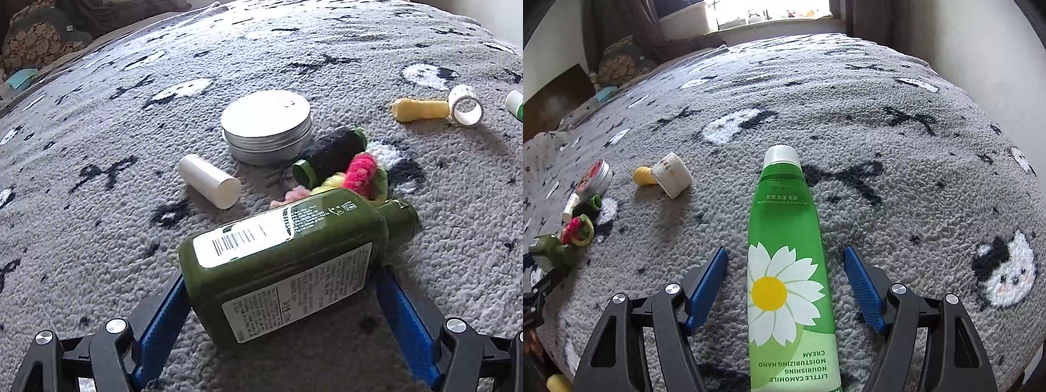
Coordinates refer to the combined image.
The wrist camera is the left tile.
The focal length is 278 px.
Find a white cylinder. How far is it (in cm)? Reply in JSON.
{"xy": [210, 181], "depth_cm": 16.2}
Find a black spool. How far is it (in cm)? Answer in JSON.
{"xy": [330, 154], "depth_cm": 16.5}
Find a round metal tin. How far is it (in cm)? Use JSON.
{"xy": [268, 127], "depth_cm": 18.6}
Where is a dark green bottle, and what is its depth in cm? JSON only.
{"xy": [286, 263], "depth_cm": 9.1}
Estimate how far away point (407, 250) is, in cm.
13.9
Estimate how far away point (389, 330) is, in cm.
10.9
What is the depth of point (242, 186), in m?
0.185
